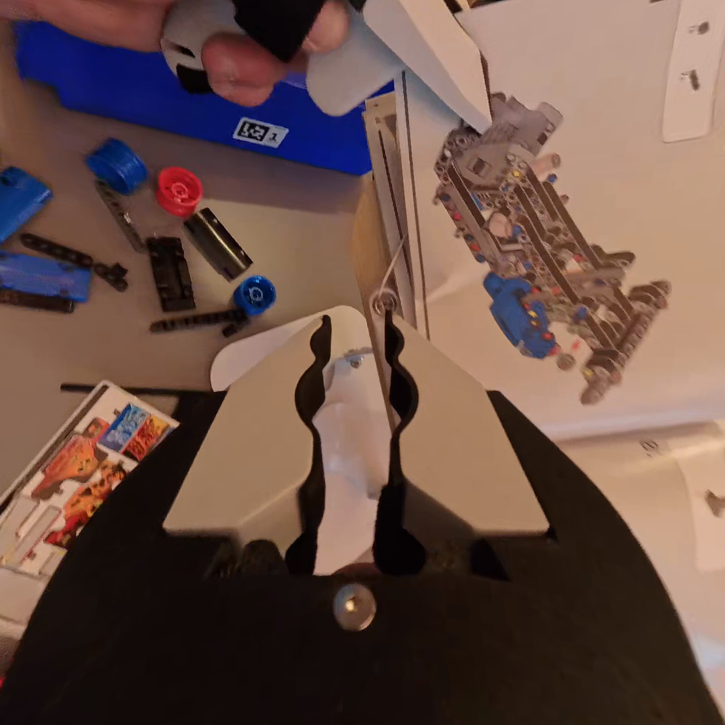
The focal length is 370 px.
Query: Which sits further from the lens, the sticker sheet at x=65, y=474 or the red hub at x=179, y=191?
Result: red hub
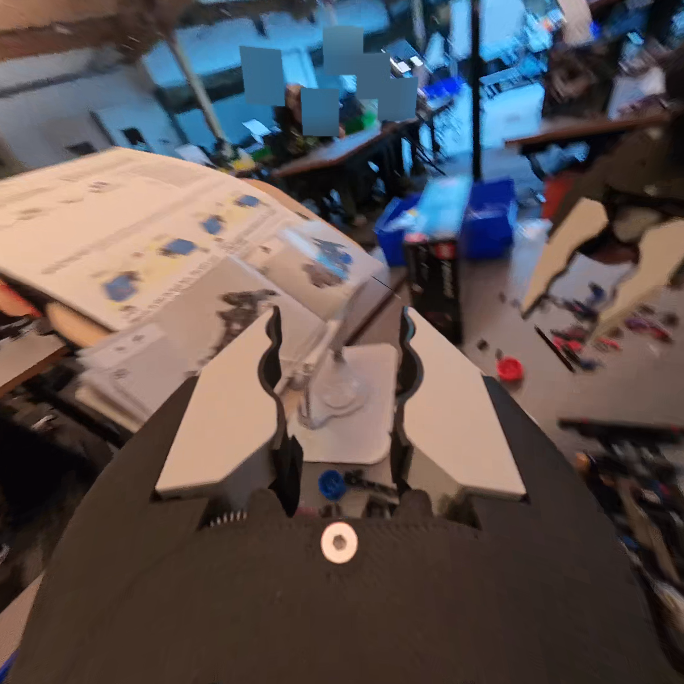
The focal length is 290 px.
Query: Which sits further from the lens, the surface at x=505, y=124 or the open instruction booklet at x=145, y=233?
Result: surface at x=505, y=124
